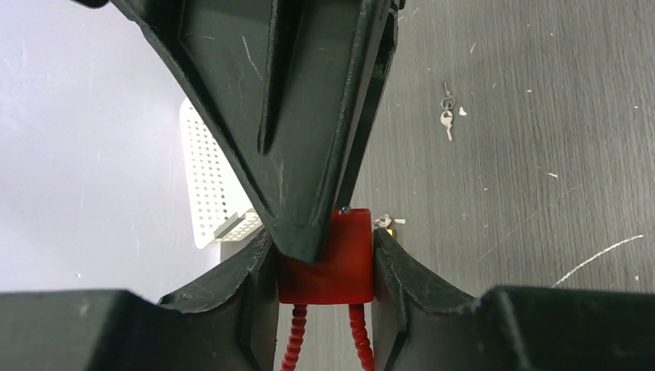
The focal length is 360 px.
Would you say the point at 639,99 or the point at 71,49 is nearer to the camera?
the point at 639,99

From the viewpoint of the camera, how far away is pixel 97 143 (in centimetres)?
60.6

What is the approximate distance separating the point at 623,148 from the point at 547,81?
8.2 centimetres

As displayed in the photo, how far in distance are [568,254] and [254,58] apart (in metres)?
0.297

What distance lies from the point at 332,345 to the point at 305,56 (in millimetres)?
440

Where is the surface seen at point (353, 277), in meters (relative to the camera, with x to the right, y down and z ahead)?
(0.009, 0.031, 0.121)

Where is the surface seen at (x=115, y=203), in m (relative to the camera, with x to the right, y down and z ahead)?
(-0.367, 0.031, 0.613)

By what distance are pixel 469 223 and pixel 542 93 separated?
13.2 centimetres

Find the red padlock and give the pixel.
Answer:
(324, 260)

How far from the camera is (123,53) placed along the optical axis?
65.3 centimetres

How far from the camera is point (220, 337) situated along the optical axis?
62 millimetres

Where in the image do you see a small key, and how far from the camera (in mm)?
[447, 120], 372 mm

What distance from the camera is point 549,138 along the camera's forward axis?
0.986ft

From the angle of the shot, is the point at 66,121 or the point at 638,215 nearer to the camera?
the point at 638,215

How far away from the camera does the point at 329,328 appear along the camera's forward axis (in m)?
0.467

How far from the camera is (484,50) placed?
35.0 cm

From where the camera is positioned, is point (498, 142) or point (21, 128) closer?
point (498, 142)

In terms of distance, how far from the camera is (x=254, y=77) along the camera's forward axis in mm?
97

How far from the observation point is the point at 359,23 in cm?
8.6
